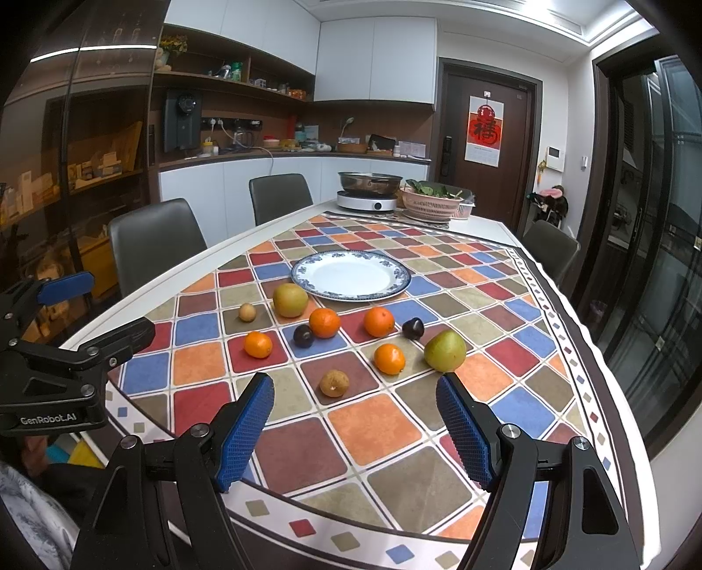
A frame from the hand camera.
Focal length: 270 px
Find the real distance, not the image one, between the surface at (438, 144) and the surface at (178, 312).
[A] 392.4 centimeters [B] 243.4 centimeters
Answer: B
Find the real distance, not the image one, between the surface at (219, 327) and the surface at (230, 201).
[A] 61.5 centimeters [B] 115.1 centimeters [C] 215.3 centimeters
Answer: B
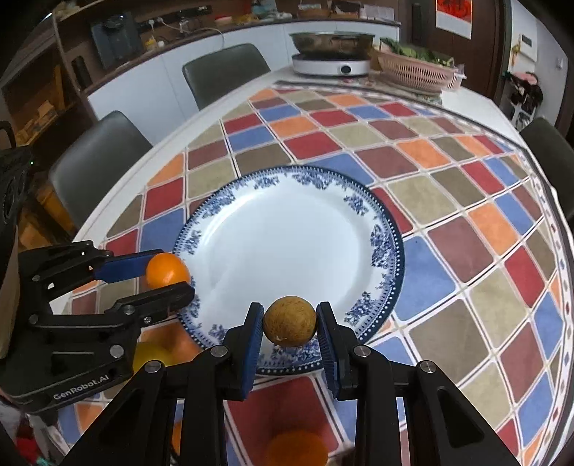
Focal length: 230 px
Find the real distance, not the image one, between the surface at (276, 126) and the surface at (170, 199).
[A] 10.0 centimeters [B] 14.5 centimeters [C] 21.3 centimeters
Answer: C
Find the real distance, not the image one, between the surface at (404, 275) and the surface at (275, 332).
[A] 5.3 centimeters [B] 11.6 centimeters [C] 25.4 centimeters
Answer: B
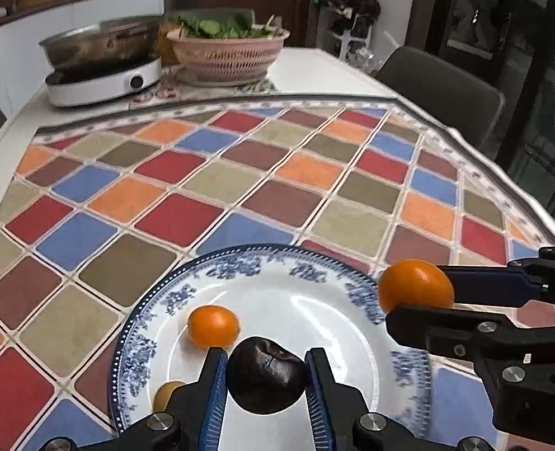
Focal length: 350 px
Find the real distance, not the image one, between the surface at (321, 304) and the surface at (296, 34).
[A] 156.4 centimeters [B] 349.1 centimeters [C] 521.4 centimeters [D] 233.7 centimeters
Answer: D
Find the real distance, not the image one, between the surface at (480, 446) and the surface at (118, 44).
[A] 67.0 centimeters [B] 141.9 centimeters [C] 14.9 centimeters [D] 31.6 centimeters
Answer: A
